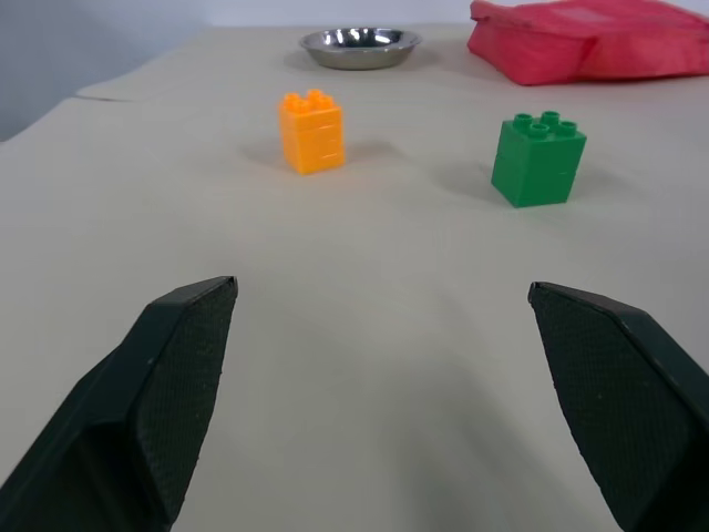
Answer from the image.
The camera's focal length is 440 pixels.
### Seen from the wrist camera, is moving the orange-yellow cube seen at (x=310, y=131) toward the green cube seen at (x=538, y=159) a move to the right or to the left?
right

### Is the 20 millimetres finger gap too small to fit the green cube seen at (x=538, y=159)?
yes

